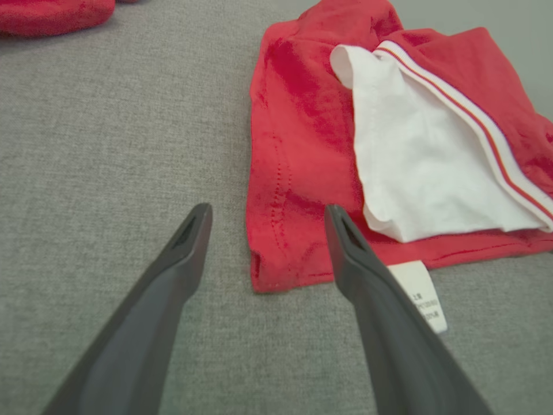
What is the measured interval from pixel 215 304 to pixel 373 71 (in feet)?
0.45

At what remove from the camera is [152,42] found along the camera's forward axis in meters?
0.17

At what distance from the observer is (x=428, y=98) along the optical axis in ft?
0.58

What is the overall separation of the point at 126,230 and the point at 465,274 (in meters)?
0.17

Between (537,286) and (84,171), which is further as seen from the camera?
(537,286)

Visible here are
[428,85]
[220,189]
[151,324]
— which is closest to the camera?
[151,324]

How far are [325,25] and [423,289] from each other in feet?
0.60

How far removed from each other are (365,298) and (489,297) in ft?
0.41

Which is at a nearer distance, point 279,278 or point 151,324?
point 151,324

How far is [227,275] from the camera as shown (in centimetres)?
11.4

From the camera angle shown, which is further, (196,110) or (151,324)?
(196,110)

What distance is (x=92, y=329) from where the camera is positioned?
91 mm

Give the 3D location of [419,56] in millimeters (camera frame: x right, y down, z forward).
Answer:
(94, -100, 184)

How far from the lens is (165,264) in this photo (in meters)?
0.08

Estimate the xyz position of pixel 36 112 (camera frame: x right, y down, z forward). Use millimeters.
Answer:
(-112, -45, 120)

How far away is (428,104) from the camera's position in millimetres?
175

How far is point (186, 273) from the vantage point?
0.08 m

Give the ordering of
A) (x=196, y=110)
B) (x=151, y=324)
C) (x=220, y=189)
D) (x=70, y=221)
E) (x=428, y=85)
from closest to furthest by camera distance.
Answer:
(x=151, y=324)
(x=70, y=221)
(x=220, y=189)
(x=196, y=110)
(x=428, y=85)

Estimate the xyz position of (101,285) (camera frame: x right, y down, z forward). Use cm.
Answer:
(-6.3, 2.8, 9.7)

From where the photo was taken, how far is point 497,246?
16.4cm

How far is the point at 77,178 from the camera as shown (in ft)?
0.36

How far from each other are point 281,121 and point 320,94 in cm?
2.9

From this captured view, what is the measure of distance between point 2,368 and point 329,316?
0.12 metres
